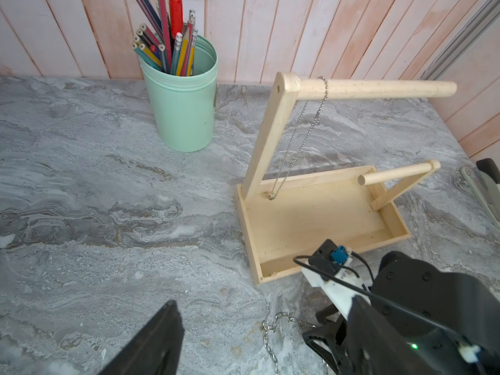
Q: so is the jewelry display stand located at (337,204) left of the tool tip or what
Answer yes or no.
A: no
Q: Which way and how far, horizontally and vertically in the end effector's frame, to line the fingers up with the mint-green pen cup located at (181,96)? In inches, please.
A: You'd move 4.6 inches left and 1.7 inches up.
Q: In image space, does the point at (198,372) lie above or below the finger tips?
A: In the photo, the point at (198,372) is below the finger tips.
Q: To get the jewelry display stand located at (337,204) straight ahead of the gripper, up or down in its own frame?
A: Move down.
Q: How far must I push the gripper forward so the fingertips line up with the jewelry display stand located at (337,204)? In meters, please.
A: Estimated 0.314 meters.
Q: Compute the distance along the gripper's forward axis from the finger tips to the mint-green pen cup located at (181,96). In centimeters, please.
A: Close to 27.3 centimeters.
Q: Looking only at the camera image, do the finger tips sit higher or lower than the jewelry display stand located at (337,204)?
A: In the camera image, the finger tips appear lower than the jewelry display stand located at (337,204).
